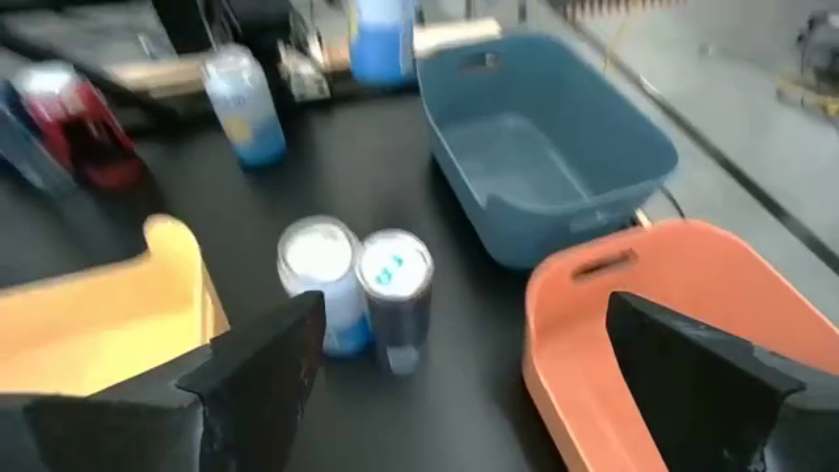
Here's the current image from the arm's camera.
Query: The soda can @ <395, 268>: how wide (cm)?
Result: around 4.3 centimeters
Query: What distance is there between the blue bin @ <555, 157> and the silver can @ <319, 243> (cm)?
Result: around 35.6 centimeters
